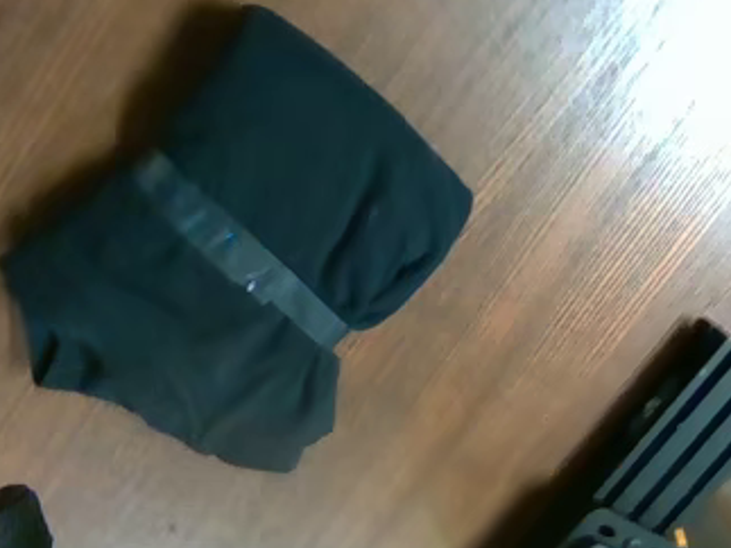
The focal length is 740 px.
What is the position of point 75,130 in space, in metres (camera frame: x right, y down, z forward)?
(-0.105, -0.053, 0.271)

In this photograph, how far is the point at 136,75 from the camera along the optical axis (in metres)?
0.267

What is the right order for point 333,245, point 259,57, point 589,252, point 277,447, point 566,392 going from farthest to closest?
point 566,392, point 589,252, point 277,447, point 333,245, point 259,57

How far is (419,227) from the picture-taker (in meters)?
0.276

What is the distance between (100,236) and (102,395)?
64 mm

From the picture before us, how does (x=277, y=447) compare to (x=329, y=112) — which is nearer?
(x=329, y=112)

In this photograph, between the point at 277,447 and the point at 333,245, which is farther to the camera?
the point at 277,447

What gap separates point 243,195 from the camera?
0.260 m

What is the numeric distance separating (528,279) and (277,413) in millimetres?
124

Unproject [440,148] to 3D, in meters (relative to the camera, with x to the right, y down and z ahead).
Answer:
(0.031, -0.051, 0.296)

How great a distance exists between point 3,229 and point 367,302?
140 mm

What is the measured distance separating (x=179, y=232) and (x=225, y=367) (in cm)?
5.4

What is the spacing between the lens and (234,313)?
0.892 feet

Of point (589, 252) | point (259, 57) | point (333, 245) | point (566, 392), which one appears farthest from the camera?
point (566, 392)

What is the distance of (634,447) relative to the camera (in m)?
0.345

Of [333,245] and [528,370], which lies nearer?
[333,245]

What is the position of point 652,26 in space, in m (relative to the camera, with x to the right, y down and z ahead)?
(0.117, -0.101, 0.291)

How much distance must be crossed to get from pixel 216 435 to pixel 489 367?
5.01 inches

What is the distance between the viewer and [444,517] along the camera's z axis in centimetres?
37.0

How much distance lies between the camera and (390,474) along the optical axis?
354 millimetres

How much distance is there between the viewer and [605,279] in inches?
13.07

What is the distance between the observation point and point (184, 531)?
0.348m

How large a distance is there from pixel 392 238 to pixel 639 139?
12.1 centimetres
